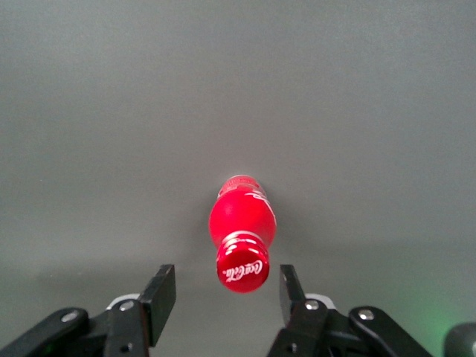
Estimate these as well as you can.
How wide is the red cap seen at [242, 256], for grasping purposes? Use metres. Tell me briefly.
Somewhere near 0.025 meters.
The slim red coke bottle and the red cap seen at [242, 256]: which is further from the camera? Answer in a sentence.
The slim red coke bottle is deeper.
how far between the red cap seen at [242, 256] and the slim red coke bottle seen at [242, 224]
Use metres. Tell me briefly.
Around 0.040 meters, point to point.
